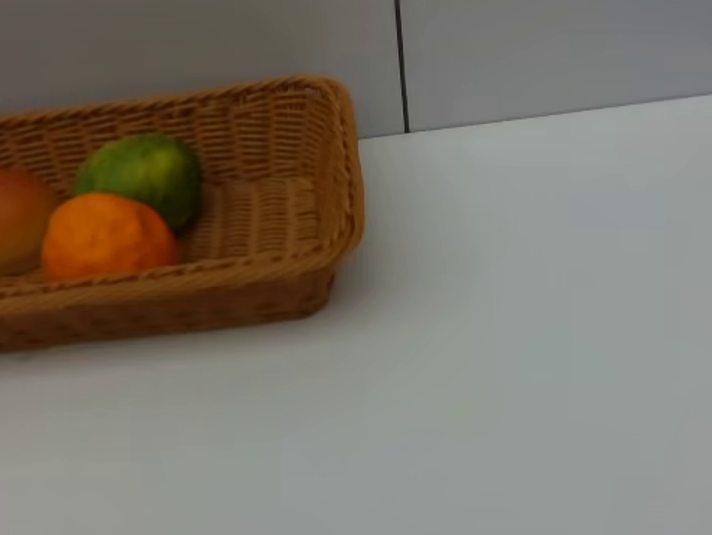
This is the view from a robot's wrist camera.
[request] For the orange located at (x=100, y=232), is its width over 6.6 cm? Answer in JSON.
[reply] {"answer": false}
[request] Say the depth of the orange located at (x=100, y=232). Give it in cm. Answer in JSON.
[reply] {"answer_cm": 50.5}
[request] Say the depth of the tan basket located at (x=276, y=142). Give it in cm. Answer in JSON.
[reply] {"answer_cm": 61.2}
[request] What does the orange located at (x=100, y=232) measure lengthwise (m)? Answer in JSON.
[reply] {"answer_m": 0.069}
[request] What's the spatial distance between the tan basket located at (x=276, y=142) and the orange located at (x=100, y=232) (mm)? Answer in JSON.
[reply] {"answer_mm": 157}
